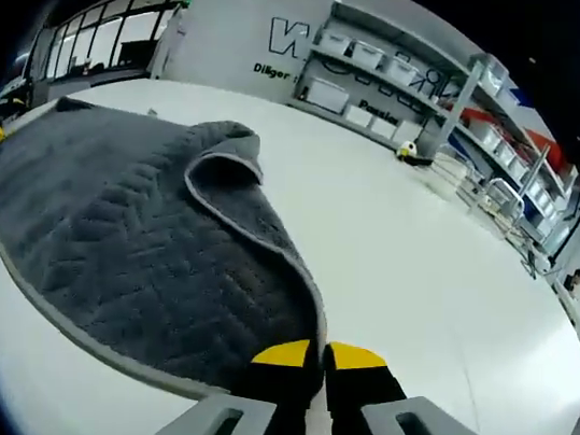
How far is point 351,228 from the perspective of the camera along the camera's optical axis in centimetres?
24.1

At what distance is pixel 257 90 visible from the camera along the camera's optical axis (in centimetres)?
237.7

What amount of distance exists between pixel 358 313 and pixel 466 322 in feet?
0.477

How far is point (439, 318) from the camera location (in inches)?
6.50

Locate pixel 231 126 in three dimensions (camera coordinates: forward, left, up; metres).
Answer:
(0.282, 0.080, 0.122)

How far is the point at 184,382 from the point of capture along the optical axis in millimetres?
74

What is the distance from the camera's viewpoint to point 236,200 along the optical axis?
0.189 metres

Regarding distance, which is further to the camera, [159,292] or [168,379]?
[159,292]

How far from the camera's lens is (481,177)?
195.2 centimetres

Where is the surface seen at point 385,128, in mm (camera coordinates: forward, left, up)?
(1999, -923, 906)

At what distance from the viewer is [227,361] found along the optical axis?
93 mm

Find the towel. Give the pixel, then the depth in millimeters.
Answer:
[118,239], 121 millimeters

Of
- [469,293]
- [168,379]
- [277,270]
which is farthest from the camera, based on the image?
[469,293]

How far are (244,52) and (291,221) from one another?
109.53 inches

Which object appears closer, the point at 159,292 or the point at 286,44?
the point at 159,292

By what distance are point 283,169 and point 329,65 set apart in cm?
249.8

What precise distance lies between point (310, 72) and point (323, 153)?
232.7 cm

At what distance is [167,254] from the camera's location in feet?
0.420
